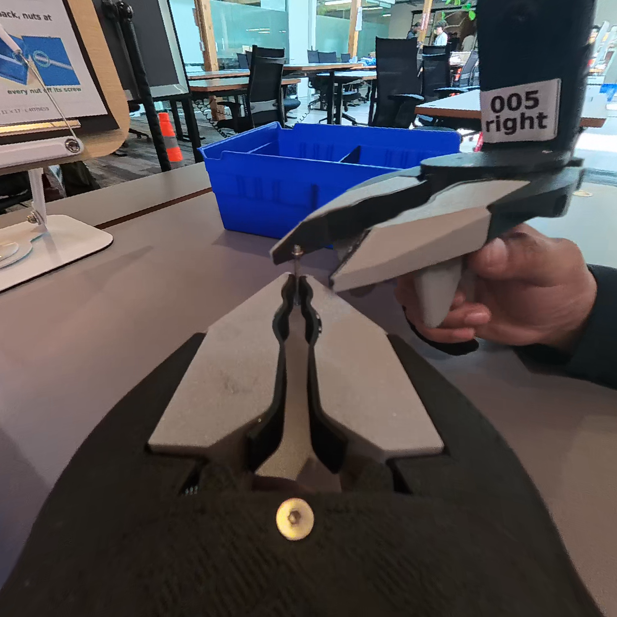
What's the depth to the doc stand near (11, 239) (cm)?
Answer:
36.7
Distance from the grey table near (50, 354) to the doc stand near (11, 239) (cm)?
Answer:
24.3
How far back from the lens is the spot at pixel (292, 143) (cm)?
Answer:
50.3
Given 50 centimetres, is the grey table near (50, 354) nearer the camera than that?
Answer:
Yes
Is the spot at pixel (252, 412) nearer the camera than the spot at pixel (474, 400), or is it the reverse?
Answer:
spot at pixel (252, 412)
